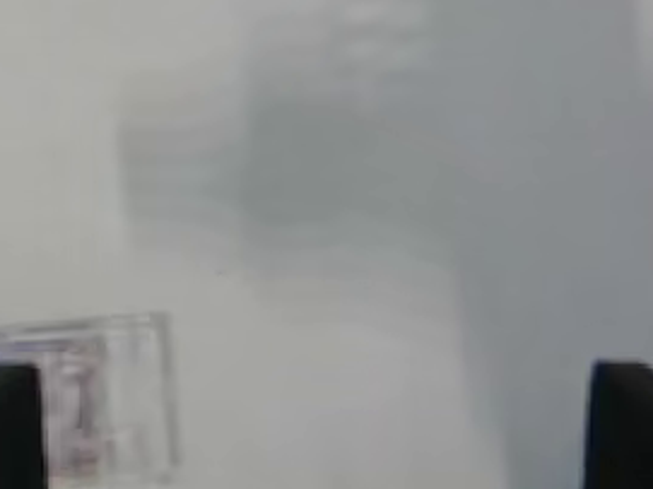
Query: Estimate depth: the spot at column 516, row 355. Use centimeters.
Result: ~28.9 cm
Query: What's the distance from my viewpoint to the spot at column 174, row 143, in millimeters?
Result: ~268 mm
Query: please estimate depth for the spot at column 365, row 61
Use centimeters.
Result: ~26.9 cm
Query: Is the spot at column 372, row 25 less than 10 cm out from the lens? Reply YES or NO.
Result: NO
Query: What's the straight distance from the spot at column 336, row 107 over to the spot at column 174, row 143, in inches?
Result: ~1.5 in
